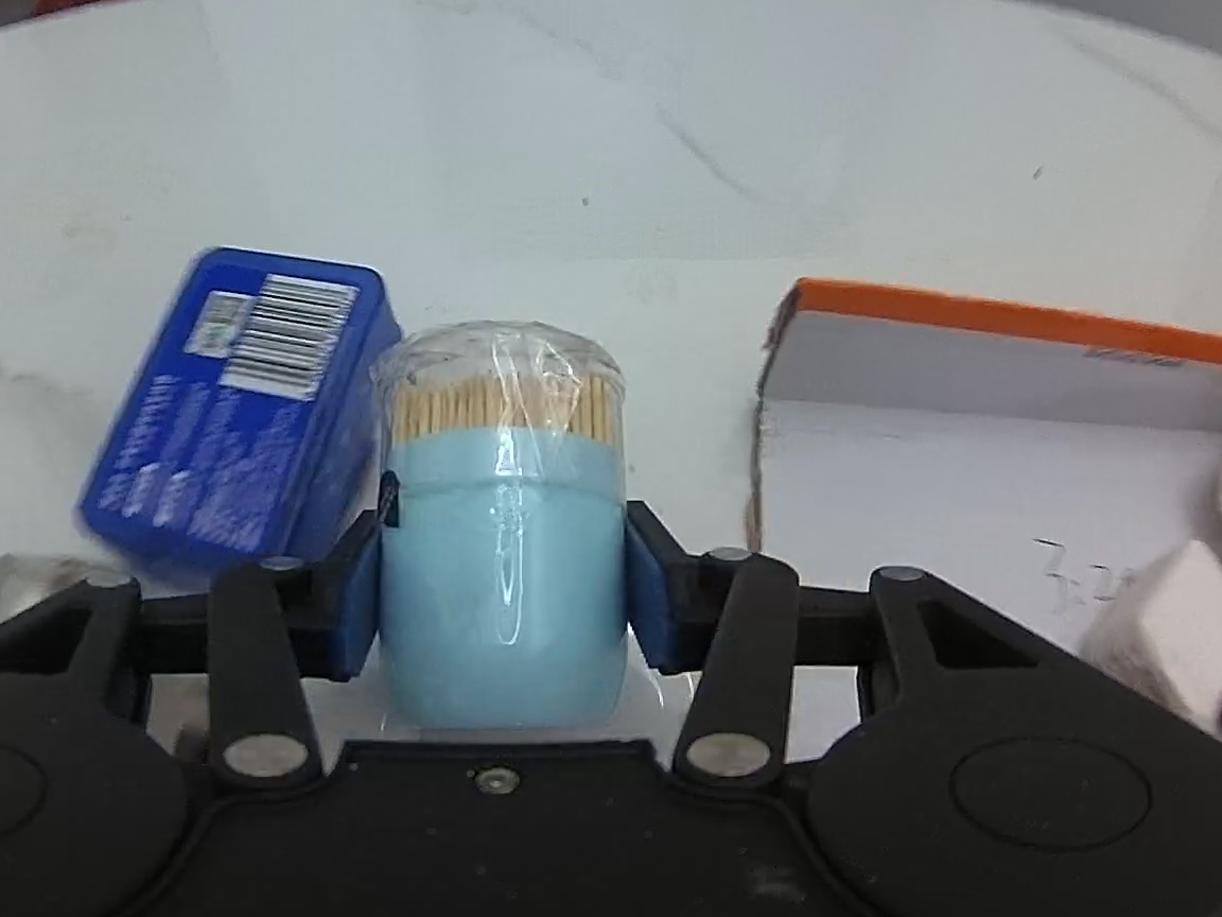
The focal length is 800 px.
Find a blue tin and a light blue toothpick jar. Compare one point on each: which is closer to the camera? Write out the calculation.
Blue tin: at (243, 420), depth ≈ 17.8 cm
Light blue toothpick jar: at (502, 548), depth ≈ 11.2 cm
Depths: 11.2 < 17.8
Closer to the camera: light blue toothpick jar
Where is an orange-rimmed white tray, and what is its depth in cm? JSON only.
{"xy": [1054, 335], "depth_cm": 16.9}
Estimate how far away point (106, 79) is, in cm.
32.2
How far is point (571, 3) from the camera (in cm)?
32.7
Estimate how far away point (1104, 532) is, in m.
0.175
